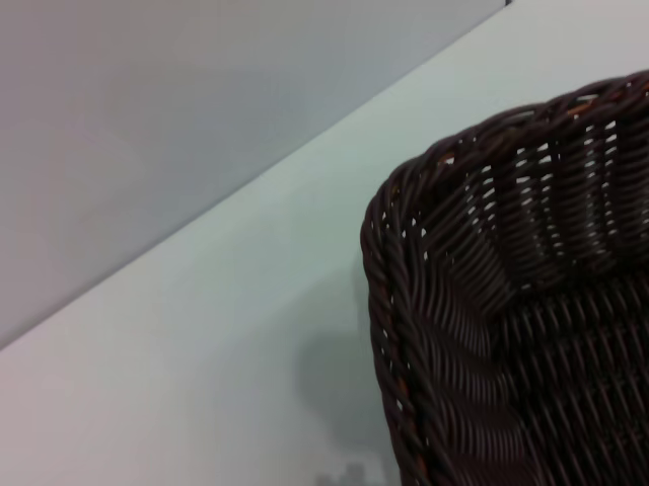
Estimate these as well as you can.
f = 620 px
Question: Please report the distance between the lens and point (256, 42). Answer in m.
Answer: 0.306 m

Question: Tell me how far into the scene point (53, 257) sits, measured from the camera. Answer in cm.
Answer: 33.7 cm

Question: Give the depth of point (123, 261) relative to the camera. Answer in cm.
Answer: 37.0 cm

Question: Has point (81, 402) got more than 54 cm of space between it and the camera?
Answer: nope

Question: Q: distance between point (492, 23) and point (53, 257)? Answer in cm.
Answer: 29.3 cm

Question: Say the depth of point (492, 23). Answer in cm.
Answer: 38.5 cm

